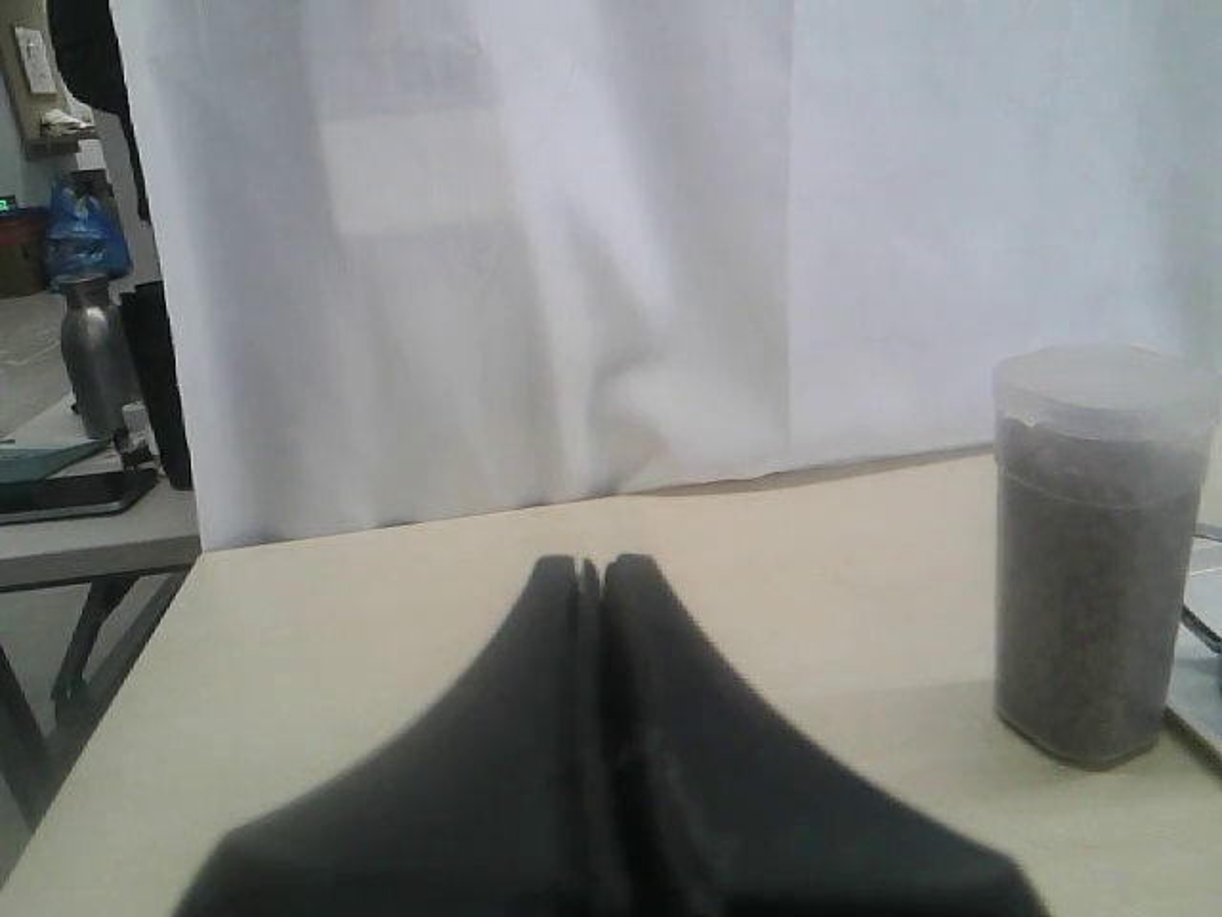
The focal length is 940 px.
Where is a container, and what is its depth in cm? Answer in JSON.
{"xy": [1104, 425], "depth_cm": 37.8}
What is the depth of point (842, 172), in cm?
66.5
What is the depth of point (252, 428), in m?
0.695
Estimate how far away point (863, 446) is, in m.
0.738
